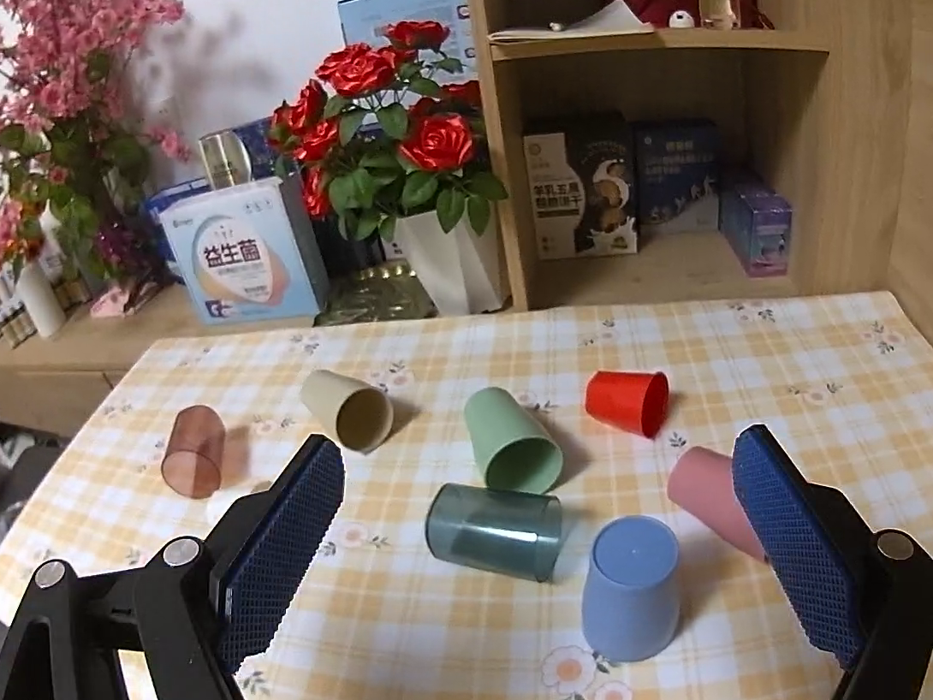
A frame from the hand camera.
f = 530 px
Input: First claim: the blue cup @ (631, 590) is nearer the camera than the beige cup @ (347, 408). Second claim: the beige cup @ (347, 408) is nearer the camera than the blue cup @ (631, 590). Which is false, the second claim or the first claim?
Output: the second claim
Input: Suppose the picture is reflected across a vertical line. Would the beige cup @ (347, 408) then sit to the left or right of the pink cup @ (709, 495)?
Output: right
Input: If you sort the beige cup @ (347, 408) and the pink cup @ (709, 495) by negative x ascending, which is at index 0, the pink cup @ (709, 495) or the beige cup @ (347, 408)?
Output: the pink cup
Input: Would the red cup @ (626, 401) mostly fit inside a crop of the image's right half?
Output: yes
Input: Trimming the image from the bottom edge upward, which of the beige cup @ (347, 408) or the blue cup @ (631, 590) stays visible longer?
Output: the beige cup
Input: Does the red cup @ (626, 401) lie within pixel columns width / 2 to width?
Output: yes
